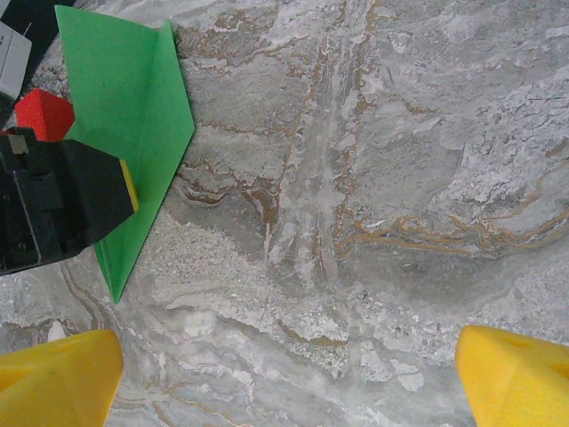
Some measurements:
(1) Check whether the small red block near (42,111) lies right of the TCP.
Solution: Nope
(2) Is the thin bright green paper sheet near (131,106) leftward or rightward of the gripper?
Solution: Left
(3) From the fingertips, how far forward (along the gripper axis) is the thin bright green paper sheet near (131,106)?
Solution: 8 inches
(4) Give the depth of the small red block near (42,111) relative to the camera.
Solution: 11 inches
(5) In its own camera frame, must the tool tip rise or drop to point straight at the thin bright green paper sheet near (131,106)?
Solution: Up
